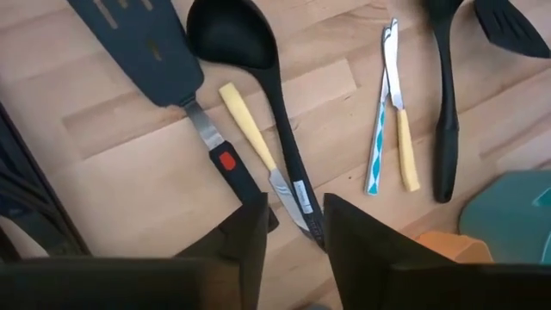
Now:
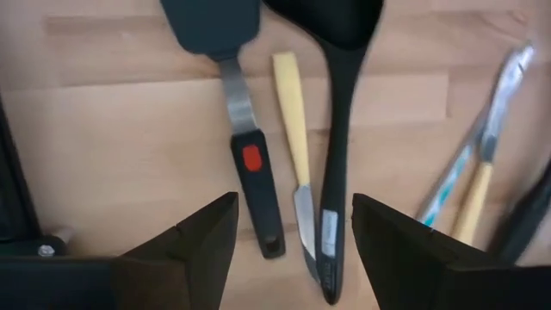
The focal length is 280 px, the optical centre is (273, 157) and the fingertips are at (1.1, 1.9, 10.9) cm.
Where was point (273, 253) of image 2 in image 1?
[271, 226]
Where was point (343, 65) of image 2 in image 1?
[268, 78]
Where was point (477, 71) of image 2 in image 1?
[366, 49]
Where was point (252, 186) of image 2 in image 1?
[235, 181]
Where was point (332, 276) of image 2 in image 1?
[319, 229]
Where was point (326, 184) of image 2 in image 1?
[288, 163]
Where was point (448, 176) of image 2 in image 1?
[377, 128]
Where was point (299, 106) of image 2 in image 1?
[248, 117]
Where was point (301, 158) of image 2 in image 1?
[263, 151]
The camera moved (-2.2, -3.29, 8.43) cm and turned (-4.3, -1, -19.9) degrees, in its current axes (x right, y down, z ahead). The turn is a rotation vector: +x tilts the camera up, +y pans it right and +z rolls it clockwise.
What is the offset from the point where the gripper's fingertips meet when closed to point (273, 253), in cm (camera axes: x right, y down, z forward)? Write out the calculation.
In image 1: (271, 226)
Lens distortion: small
Corrected for the turn = (271, 226) rotated by (4.3, 1, 19.9) degrees = (256, 201)
Shift in y = 201 - 253 = -52 px
Pixels from centre = 201 - 157 = 44 px
Depth = (focal length × move down - pixels from centre × move ahead) / shift = (280 × (-3.29) - 44 × 8.43) / (-52) = (-921.2 - 370.92) / (-52) = -1292.12 / (-52) = 24.8 cm
Right of the camera = (x - centre x) × depth / focal length = (273 - 273) × 24.8 / 280 = 0.0 cm
Down from the camera = (y - centre y) × depth / focal length = (253 - 157) × 24.8 / 280 = 8.5 cm
Offset = (right, down, depth) - fingertips = (0.0, 8.5, 24.8) - (1.1, 1.9, 10.9) = (-1.1, 6.6, 13.9) cm
If I closed now, would that point be between the fingertips? no
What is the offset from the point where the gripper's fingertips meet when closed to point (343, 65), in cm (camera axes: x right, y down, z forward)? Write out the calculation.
In image 1: (268, 78)
Lens distortion: small
Corrected for the turn = (268, 78) rotated by (4.3, 1, 19.9) degrees = (304, 59)
Shift in x = 304 - 343 = -39 px
Pixels from centre = 304 - 273 = 31 px
Depth = (focal length × move right - pixels from centre × move ahead) / shift = (280 × (-2.2) - 31 × 8.43) / (-39) = (-616 - 261.33) / (-39) = -877.33 / (-39) = 22.5 cm
Right of the camera = (x - centre x) × depth / focal length = (343 - 273) × 22.5 / 280 = 5.6 cm
Down from the camera = (y - centre y) × depth / focal length = (65 - 157) × 22.5 / 280 = -7.4 cm
Offset = (right, down, depth) - fingertips = (5.6, -7.4, 22.5) - (1.1, 1.9, 10.9) = (4.5, -9.3, 11.6) cm
If I closed now, would that point be between the fingertips? no
